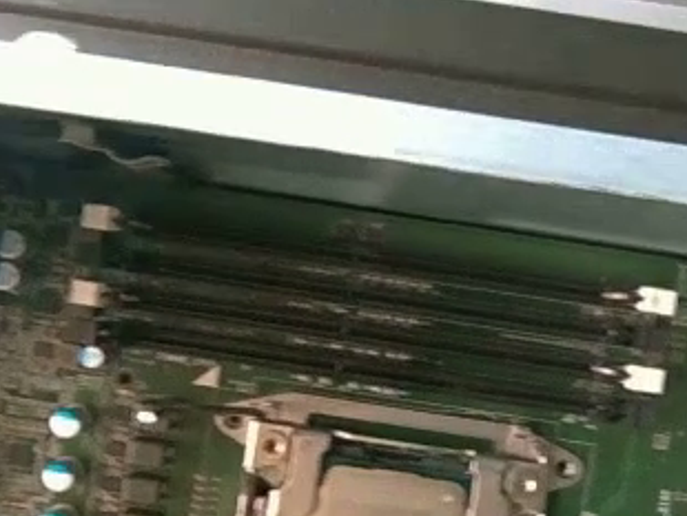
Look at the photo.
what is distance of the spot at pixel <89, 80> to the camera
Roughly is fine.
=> 10 centimeters.
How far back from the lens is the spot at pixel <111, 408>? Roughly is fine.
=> 25 centimeters.
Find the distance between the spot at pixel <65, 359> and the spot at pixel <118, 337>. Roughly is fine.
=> 2 centimeters.
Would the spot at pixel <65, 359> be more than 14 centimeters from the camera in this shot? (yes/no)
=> Yes.
